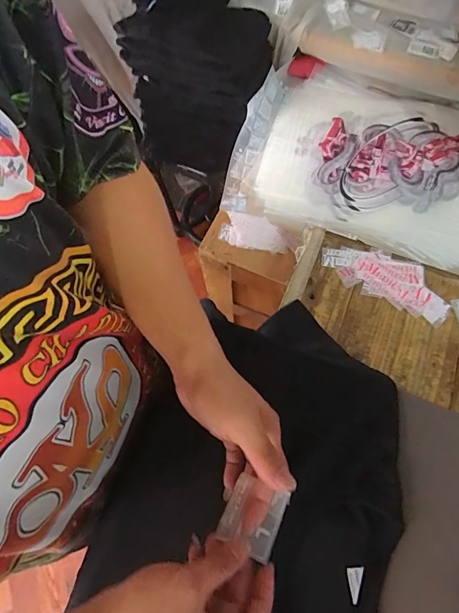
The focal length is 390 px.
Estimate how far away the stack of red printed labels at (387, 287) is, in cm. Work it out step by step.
Edge pixels: (323, 250), (449, 308)
Physical size: about 23.6 cm
Size in the image = sqrt((449 - 323)^2 + (308 - 250)^2) = 139 px
Depth = focal length * physical size / size in the image = 390 * 23.6 / 139 = 66.2 cm
